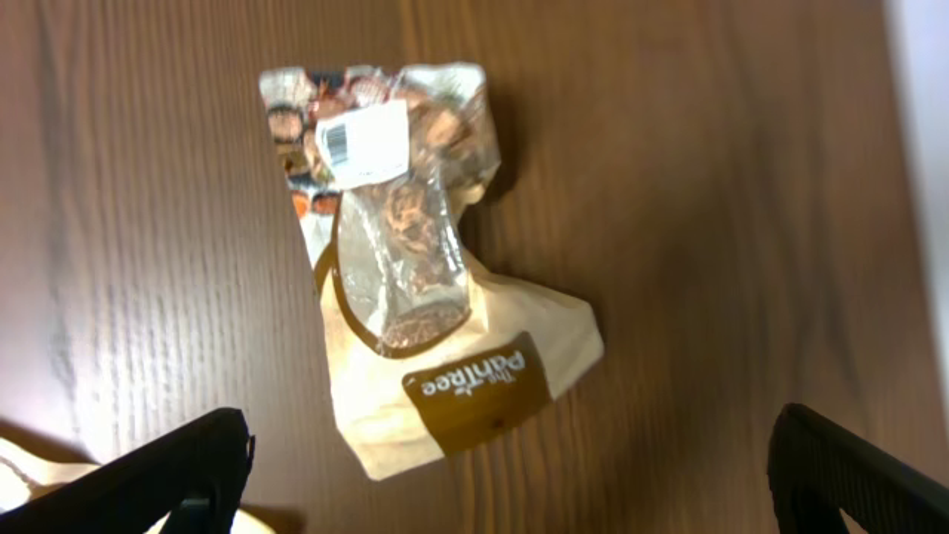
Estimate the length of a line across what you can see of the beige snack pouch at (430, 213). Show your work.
Actual size ≈ 20.2 cm
Endpoints: (398, 72), (482, 441)
Size in pixels = √((482 - 398)² + (441 - 72)²) = 378 px
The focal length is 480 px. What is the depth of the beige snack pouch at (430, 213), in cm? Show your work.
Depth = focal length · actual size / size in pixels = 480 · 20.2 / 378 = 25.7 cm
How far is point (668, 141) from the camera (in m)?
0.314
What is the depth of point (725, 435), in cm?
31.3
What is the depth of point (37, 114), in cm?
25.0
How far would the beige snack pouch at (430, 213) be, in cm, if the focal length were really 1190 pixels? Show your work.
Depth = focal length · actual size / size in pixels = 1190 · 20.2 / 378 = 63.6 cm
